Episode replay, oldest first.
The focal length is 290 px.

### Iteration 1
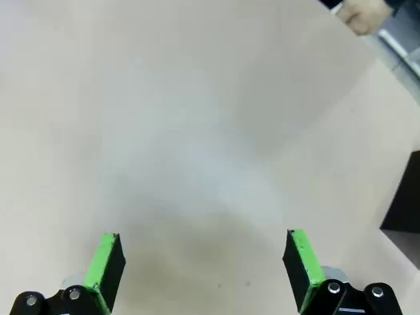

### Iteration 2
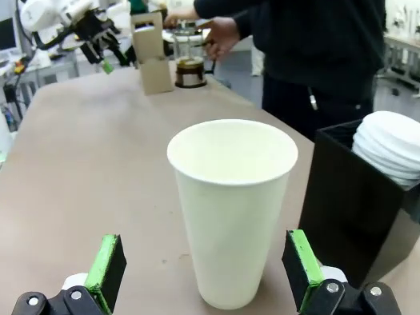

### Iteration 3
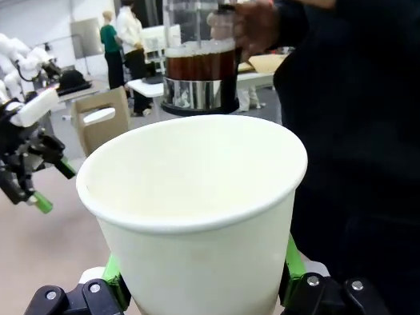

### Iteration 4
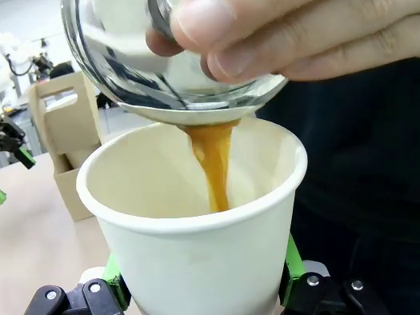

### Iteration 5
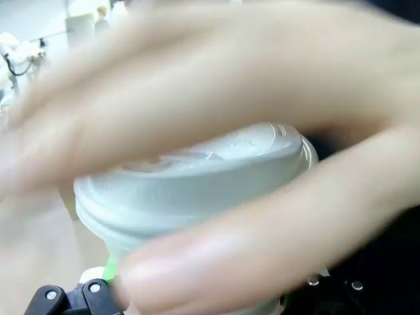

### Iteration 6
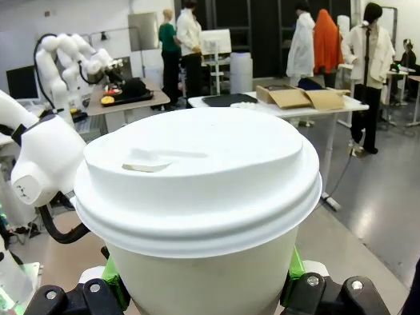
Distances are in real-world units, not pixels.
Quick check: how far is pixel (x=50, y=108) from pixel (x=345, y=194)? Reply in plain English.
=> In the real scene, pixel (x=50, y=108) and pixel (x=345, y=194) are separated by 290.4 cm, point to point.
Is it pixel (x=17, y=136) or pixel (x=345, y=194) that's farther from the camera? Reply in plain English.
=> Depth comparison of pixel (x=17, y=136) and pixel (x=345, y=194): the farther is pixel (x=345, y=194).
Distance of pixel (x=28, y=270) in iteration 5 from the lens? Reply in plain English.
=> Pixel (x=28, y=270) in iteration 5 sits 33.6 cm from the camera.
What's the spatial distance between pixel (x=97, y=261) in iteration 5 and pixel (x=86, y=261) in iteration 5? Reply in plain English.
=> Between pixel (x=97, y=261) in iteration 5 and pixel (x=86, y=261) in iteration 5, the distance is 1.6 cm.
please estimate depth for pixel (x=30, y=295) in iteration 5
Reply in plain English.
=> The z-distance from the camera to pixel (x=30, y=295) in iteration 5 is 29.4 cm.
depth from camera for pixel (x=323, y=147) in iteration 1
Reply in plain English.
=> In camera coordinates, pixel (x=323, y=147) in iteration 1 has a depth of 28.1 cm.
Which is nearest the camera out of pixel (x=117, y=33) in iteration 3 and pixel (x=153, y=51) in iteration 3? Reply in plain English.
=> For pixel (x=117, y=33) in iteration 3 versus pixel (x=153, y=51) in iteration 3, closer to the camera is pixel (x=117, y=33) in iteration 3.
